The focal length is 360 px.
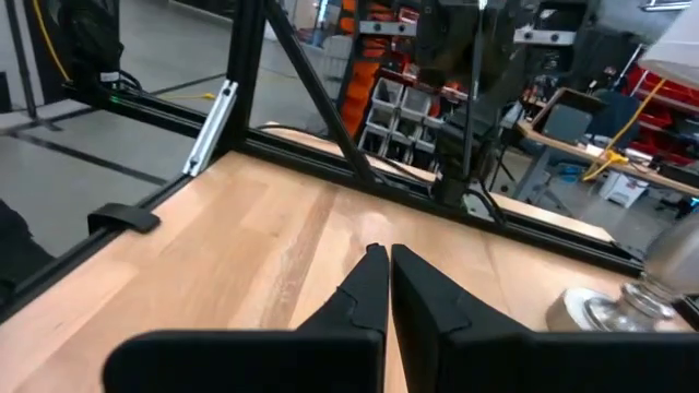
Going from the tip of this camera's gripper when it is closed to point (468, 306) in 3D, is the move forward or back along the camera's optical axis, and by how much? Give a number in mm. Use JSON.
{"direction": "back", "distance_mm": 43}

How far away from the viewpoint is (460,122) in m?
0.510

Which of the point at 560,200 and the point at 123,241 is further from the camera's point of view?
the point at 560,200

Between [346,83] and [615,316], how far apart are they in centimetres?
218.4

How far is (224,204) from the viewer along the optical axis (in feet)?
1.394

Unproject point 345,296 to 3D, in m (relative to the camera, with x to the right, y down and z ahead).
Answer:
(-0.001, 0.020, 0.070)

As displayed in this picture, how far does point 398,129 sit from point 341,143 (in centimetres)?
160.5

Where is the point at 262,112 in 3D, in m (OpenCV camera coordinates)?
(-0.717, -0.693, 2.861)

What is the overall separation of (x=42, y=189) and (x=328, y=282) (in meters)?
1.751

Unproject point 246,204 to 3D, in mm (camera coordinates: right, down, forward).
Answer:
(-130, 8, 438)

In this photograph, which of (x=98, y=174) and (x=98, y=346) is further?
(x=98, y=174)

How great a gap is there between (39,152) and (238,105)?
1.847 meters

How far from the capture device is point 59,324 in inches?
9.69

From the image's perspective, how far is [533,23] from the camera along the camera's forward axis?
0.283m

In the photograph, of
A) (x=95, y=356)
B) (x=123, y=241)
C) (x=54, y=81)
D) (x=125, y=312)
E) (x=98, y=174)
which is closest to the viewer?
(x=95, y=356)

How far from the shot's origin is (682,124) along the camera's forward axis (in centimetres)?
353.9

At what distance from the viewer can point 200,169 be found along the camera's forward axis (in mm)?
467

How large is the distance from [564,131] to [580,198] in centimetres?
199.4

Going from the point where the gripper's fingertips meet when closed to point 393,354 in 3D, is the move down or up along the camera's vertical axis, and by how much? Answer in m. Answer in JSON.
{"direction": "down", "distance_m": 0.118}

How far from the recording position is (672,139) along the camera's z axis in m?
3.381

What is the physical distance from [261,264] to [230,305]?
2.38 inches

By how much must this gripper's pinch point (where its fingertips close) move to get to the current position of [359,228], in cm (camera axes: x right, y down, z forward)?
(0.1, 2.1, 35.6)

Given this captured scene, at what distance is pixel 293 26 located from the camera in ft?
1.563

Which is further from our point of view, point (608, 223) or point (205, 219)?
point (608, 223)

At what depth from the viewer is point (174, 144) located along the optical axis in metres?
2.165

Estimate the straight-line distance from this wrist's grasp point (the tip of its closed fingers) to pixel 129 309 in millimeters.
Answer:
253

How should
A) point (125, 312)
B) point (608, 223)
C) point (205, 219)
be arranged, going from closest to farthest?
point (125, 312), point (205, 219), point (608, 223)
